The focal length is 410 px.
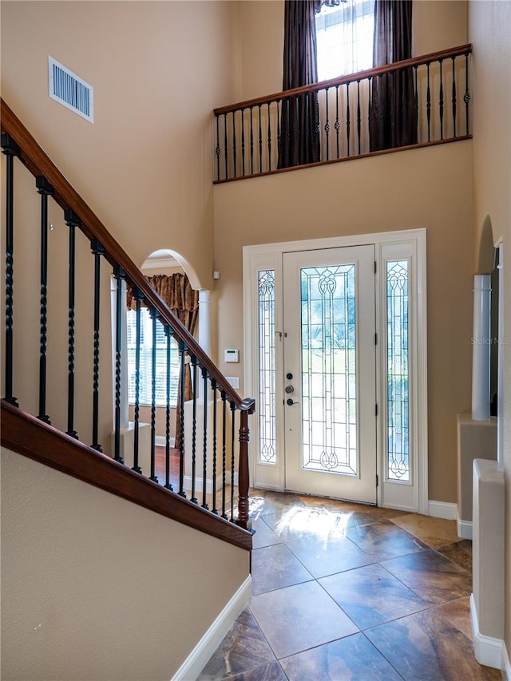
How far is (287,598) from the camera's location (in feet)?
8.04

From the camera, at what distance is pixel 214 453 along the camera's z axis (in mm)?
2357

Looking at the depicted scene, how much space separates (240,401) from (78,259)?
4.23 feet

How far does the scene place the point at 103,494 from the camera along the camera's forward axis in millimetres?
1341

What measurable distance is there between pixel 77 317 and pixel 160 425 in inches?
151

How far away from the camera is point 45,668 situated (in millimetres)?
1120

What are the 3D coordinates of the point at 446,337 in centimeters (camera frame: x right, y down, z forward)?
(160, -3, 346)

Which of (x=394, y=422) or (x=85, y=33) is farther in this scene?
(x=394, y=422)

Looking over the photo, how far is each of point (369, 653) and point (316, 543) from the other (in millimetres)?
1071

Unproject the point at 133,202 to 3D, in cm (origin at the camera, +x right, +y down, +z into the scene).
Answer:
(-89, -101, 303)

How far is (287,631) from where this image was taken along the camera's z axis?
2172mm

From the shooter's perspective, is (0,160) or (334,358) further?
(334,358)

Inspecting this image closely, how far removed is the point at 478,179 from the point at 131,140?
2.51 meters

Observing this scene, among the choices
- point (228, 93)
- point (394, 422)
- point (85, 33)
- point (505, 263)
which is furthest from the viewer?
point (228, 93)

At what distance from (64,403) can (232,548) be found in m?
1.24

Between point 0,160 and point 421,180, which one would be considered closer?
point 0,160

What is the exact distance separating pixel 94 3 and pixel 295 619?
391 centimetres

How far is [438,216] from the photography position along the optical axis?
11.4ft

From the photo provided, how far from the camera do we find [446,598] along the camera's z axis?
243cm

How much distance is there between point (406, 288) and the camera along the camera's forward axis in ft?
11.8

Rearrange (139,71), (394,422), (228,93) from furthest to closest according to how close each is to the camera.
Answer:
1. (228,93)
2. (394,422)
3. (139,71)

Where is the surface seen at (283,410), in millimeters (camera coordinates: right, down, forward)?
(275, 681, 4008)

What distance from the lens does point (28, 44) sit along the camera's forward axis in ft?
7.19
